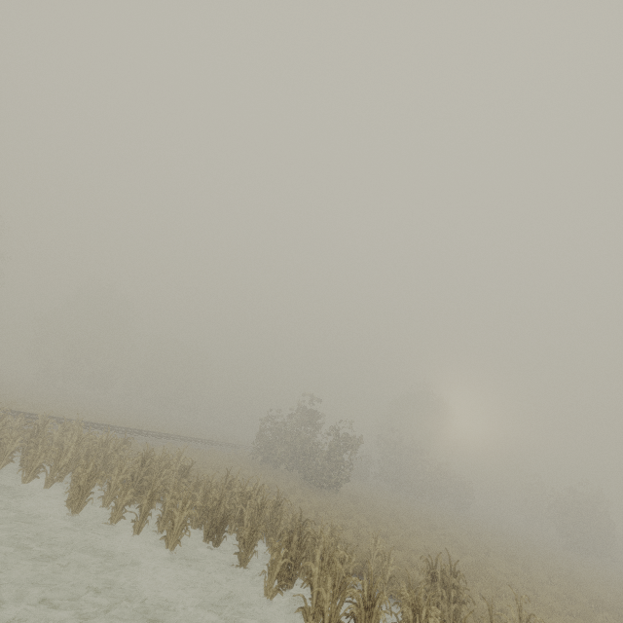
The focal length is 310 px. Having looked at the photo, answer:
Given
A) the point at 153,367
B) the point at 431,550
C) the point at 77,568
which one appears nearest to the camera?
the point at 77,568

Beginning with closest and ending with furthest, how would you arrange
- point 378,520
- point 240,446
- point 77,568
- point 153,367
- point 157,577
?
point 77,568 → point 157,577 → point 378,520 → point 240,446 → point 153,367

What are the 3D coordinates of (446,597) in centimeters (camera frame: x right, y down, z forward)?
(330, 700, 763)

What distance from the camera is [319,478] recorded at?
23422 millimetres

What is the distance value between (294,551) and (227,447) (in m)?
28.3

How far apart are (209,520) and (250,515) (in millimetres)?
1329

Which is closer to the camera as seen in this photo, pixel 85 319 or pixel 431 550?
pixel 431 550

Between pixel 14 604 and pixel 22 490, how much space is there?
6.06 meters

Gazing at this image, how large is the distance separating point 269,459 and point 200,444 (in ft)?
22.2

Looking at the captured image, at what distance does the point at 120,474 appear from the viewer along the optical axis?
35.2 ft

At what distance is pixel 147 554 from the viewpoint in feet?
28.4

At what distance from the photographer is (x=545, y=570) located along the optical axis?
18.5 meters

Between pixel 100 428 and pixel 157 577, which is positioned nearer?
pixel 157 577

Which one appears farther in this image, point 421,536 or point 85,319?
point 85,319

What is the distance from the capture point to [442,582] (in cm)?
806

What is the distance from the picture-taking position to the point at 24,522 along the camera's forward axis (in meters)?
8.52
